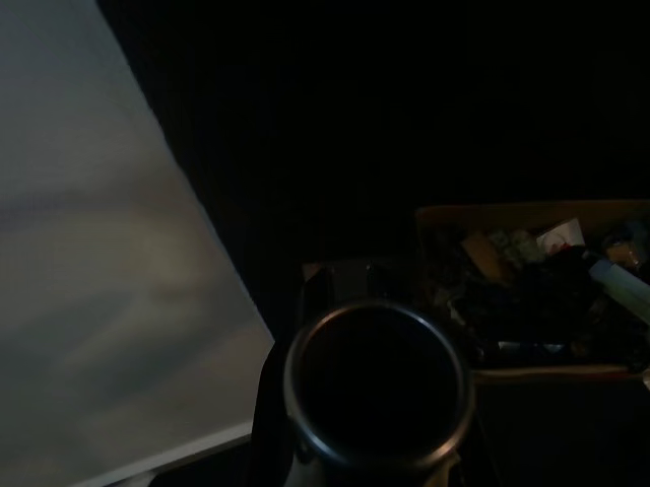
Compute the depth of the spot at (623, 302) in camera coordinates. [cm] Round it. about 53 cm
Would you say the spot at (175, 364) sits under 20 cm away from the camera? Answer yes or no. no
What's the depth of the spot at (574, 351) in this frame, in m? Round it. about 0.56 m
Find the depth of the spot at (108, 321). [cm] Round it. about 52 cm
